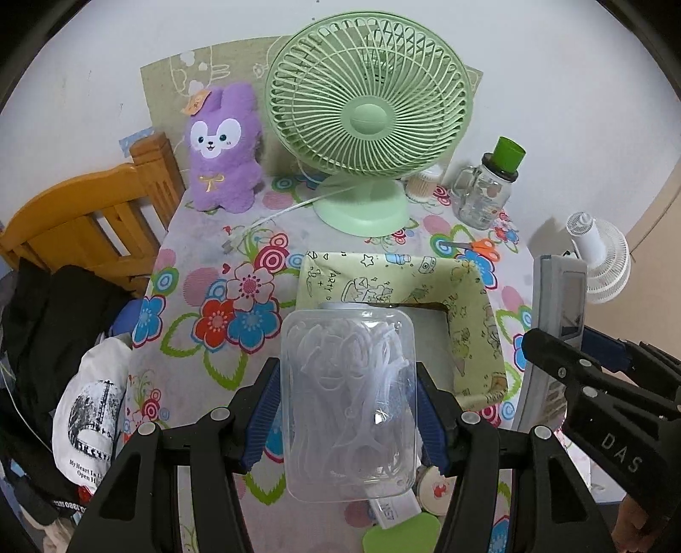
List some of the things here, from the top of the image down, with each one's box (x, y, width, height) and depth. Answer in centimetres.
- green desk fan: [266, 12, 206, 225]; 18.8 cm
- purple plush toy: [186, 83, 77, 130]; 31.2 cm
- green round object: [491, 137, 35, 37]; 32.1 cm
- glass mason jar mug: [452, 164, 60, 66]; 39.5 cm
- orange scissors: [441, 239, 60, 23]; 43.6 cm

